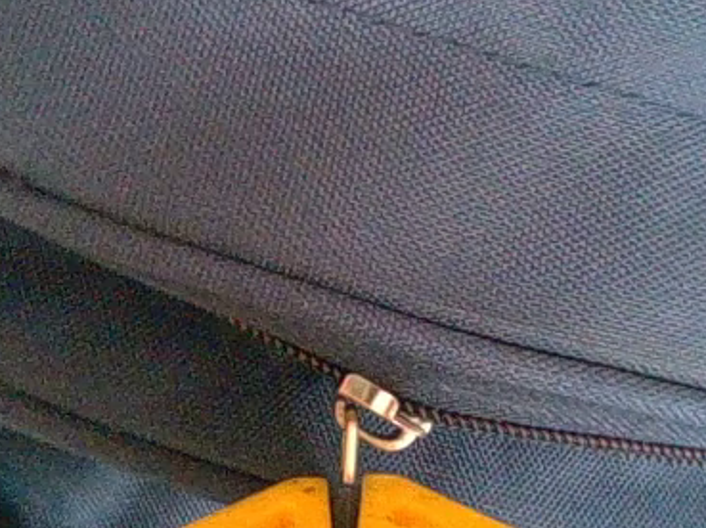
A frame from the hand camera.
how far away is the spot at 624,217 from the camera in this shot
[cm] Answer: Maybe 9.0 centimetres.
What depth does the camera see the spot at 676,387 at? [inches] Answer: Its depth is about 3.7 inches.
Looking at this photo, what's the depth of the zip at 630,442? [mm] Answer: Roughly 100 millimetres.
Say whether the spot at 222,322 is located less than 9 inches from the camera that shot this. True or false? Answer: True.
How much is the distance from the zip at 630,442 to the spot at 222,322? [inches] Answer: Close to 2.2 inches.
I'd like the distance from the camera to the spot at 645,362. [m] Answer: Close to 0.093 metres.
